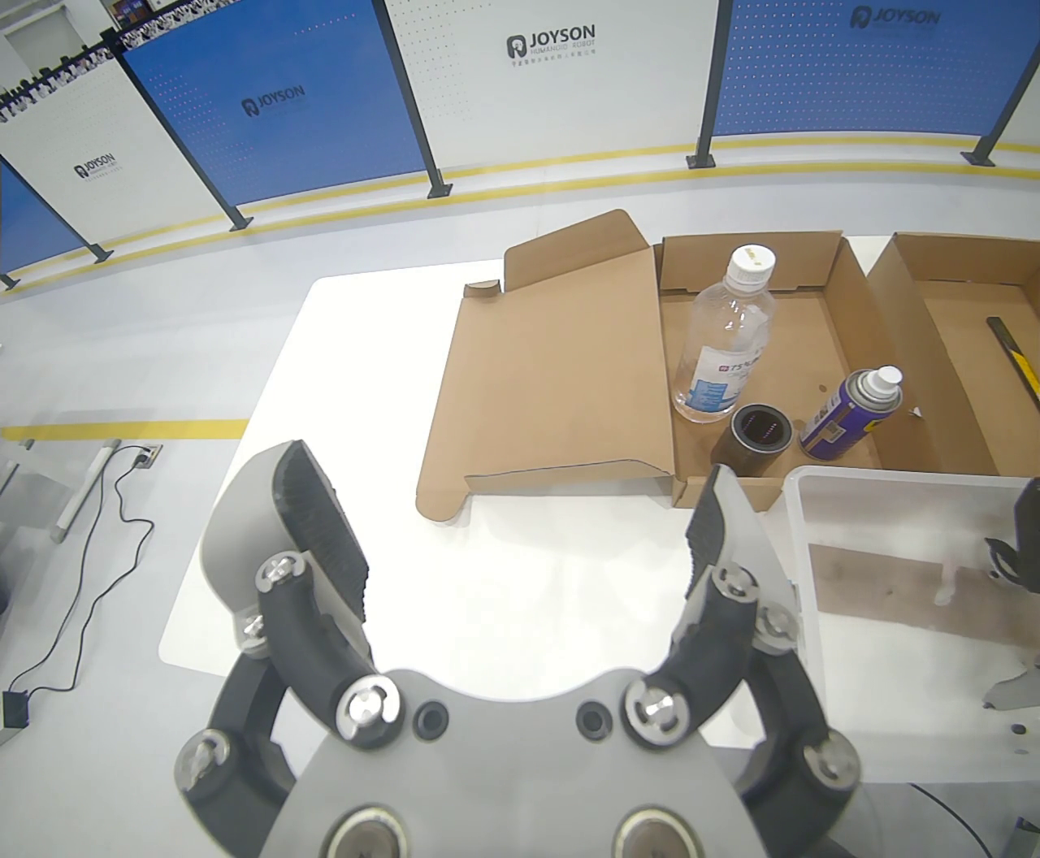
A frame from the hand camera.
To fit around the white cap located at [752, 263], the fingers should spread 0.029 meters.
